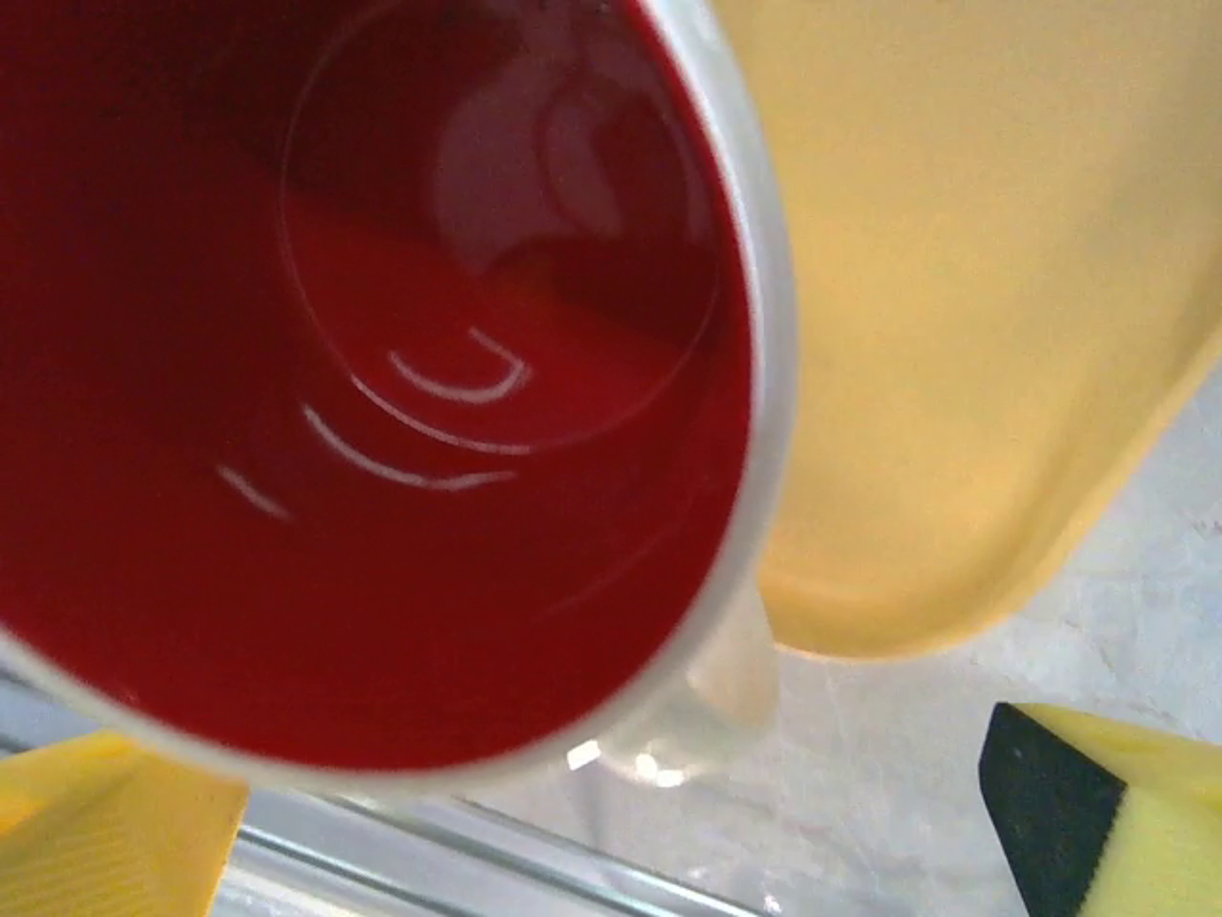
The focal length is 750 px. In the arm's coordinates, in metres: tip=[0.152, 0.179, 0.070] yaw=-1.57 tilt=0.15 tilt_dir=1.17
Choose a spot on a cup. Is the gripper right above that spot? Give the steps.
Cup: at (382, 383)
Going straight down, the gripper lands at: (653, 524)
Gap right in the picture ≈ -0.048 m
Gap up in the picture ≈ 0.030 m
Picture right, in the arm's axes = (cos(yaw), sin(yaw)) = (cos(-1.57), sin(-1.57)) = (0.001, -1.000)
Picture up, in the arm's axes = (-sin(yaw), cos(yaw)) = (1.000, 0.001)
Move = gap right · picture right + gap up · picture up = -0.048 · (0.001, -1.000) + 0.030 · (1.000, 0.001) = (0.030, 0.048) m
Goal = tip + move = (0.152, 0.179) + (0.030, 0.048) = (0.182, 0.227) m
Length of the move = √(0.030² + 0.048²) = 0.057 m
Lined up (within 0.02 m)? 0.057 ≥ 0.02, so no
